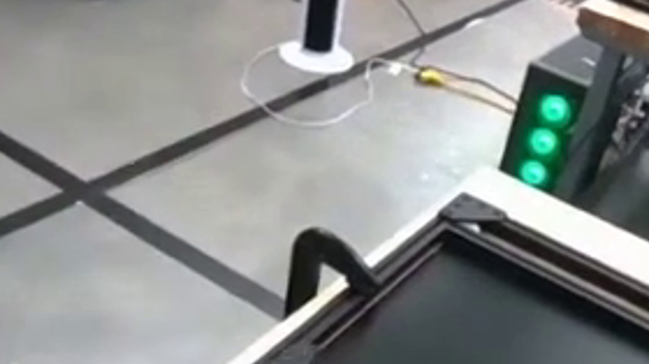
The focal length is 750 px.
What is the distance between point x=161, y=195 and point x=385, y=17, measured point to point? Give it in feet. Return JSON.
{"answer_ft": 6.5}
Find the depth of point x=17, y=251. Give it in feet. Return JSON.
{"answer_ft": 6.8}
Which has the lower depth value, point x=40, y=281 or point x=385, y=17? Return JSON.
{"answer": "point x=40, y=281"}
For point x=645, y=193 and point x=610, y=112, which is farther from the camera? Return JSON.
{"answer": "point x=645, y=193"}
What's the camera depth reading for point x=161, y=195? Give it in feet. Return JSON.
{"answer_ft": 7.7}
